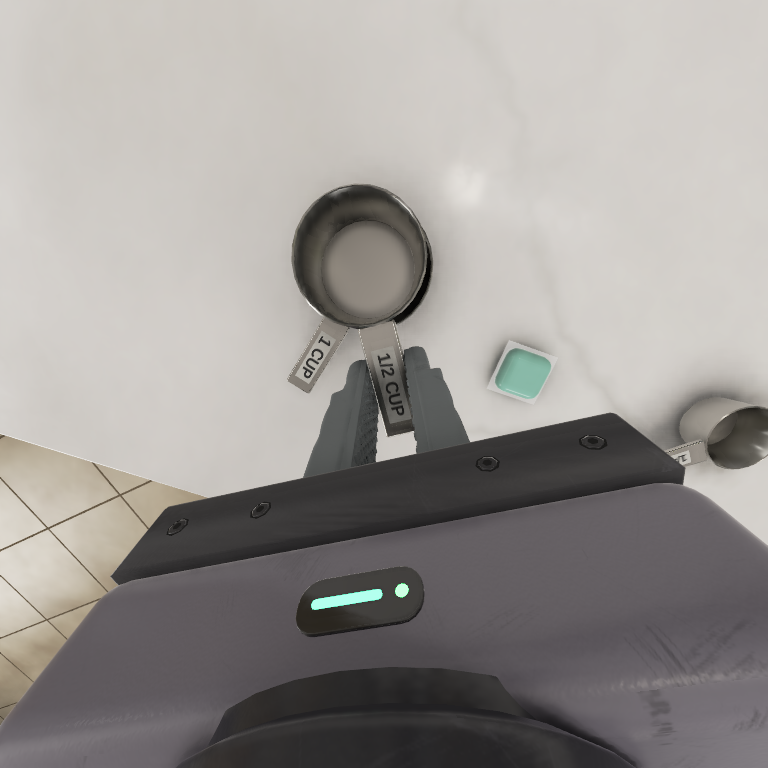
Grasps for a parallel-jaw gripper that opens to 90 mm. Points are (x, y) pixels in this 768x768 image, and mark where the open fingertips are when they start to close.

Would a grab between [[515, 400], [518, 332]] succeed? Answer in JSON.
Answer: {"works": true}

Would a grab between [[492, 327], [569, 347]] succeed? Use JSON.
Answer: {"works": false, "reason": "slips"}

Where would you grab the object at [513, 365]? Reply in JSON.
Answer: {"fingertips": [[482, 359], [550, 379]]}

